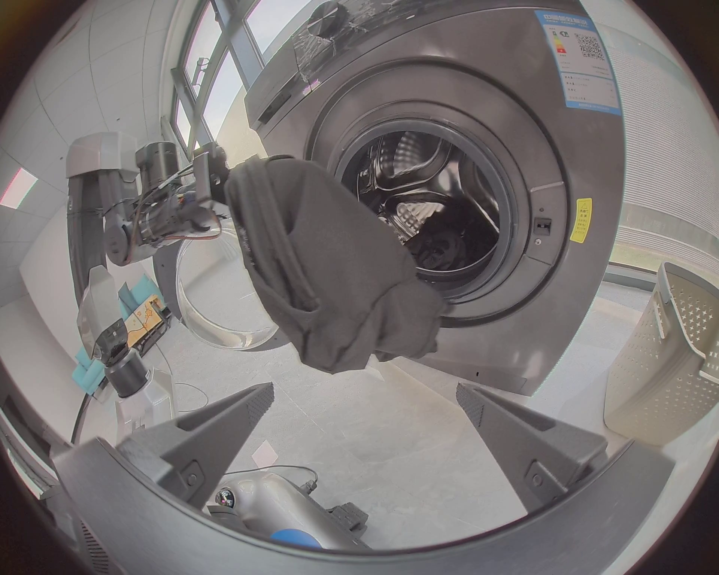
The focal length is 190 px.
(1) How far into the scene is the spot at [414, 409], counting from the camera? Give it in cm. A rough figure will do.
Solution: 47
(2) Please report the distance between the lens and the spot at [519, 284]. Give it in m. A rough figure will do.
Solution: 0.24
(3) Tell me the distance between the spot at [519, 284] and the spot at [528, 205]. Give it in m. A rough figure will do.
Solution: 0.12
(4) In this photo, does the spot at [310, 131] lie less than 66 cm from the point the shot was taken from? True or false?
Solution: True
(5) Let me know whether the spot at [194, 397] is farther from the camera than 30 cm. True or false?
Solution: True
